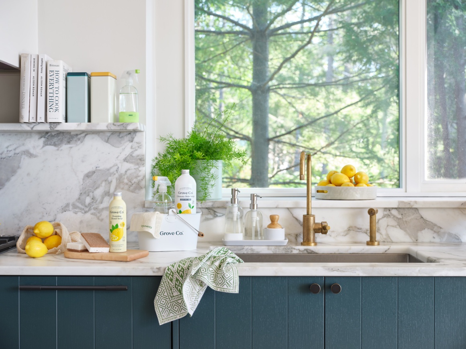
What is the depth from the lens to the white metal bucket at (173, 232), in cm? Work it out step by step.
Edge pixels: (137, 231), (199, 229)
Real size across the view ~ 25.1 cm
Apparent size = sqrt((199 - 137)**2 + (231 - 229)**2) = 62 px
Focal length ~ 410 px
Depth = focal length * real size / apparent size = 410 * 25.1 / 62 = 166.0 cm
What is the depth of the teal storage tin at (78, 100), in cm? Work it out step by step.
Edge pixels: (78, 72), (78, 122)
Real size across the view ~ 22.1 cm
Apparent size = 122 - 72 = 50 px
Depth = focal length * real size / apparent size = 410 * 22.1 / 50 = 181.2 cm
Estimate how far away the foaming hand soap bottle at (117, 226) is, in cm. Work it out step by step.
Edge pixels: (117, 192), (118, 252)
Real size across the view ~ 22.8 cm
Apparent size = sqrt((118 - 117)**2 + (252 - 192)**2) = 60 px
Depth = focal length * real size / apparent size = 410 * 22.8 / 60 = 155.8 cm
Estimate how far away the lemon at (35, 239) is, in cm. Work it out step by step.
Edge pixels: (25, 243), (41, 240)
Real size across the view ~ 6.4 cm
Apparent size = sqrt((41 - 25)**2 + (243 - 240)**2) = 16 px
Depth = focal length * real size / apparent size = 410 * 6.4 / 16 = 164.0 cm
